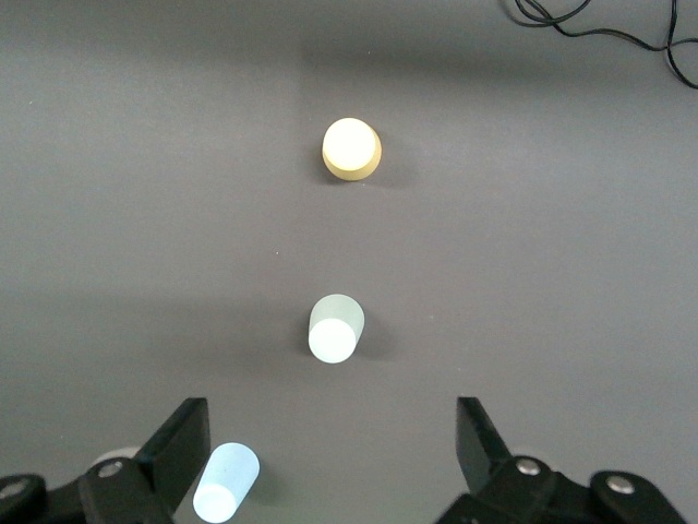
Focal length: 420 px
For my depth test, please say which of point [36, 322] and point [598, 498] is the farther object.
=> point [36, 322]
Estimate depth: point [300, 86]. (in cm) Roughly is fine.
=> 54 cm
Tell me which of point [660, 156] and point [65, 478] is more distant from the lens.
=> point [65, 478]
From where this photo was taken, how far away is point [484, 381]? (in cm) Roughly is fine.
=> 59 cm
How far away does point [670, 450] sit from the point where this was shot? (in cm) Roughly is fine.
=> 60 cm
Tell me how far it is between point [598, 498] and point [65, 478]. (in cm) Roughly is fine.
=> 79 cm
